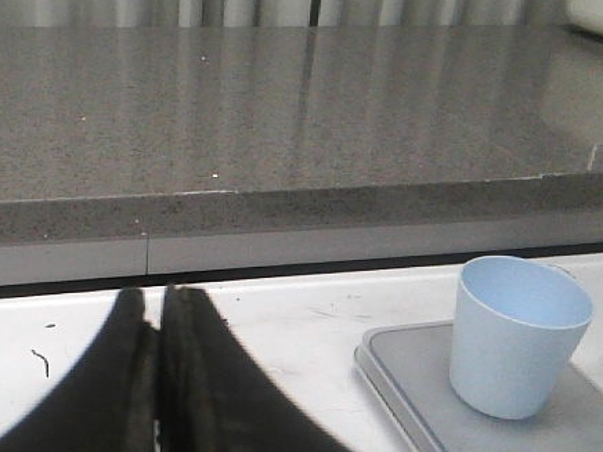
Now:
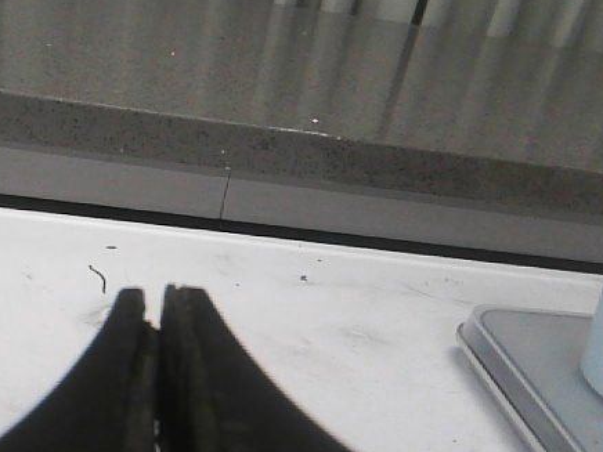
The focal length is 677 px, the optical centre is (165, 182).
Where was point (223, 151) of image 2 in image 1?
[137, 220]
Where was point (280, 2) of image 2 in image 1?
[184, 24]
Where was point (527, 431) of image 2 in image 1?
[409, 443]
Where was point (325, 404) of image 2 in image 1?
hidden
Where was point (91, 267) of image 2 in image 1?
[34, 351]
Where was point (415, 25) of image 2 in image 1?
[312, 27]
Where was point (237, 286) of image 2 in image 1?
hidden
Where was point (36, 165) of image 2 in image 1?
out of view
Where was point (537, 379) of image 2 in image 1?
[414, 395]
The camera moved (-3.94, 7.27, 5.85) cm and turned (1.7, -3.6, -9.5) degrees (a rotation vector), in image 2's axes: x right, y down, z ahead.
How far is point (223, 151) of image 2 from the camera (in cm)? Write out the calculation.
Match in image 1: (137, 220)
Lens distortion: small
With the camera's turn undone = (137, 220) rotated by (-1.7, 3.6, 9.5) degrees = (172, 238)
Disparity in y = 238 − 151 = 87 px
Pixels from centre = 238 − 182 = 56 px
Depth = (focal length × move down − pixels from centre × move ahead) / disparity = (677 × 7.27 − 56 × 5.85) / 87 = (4921.79 − 327.6) / 87 = 4594.19 / 87 = 52.8 cm
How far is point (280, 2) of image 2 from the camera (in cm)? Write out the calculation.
Match in image 1: (184, 24)
Lens distortion: small
With the camera's turn undone = (184, 24) rotated by (-1.7, 3.6, 9.5) degrees = (250, 53)
Disparity in y = 53 − 2 = 51 px
Pixels from centre = 53 − 182 = -129 px
Depth = (focal length × move down − pixels from centre × move ahead) / disparity = (677 × 7.27 − (-129) × 5.85) / 51 = (4921.79 − (-754.65)) / 51 = 5676.44 / 51 = 111.3 cm
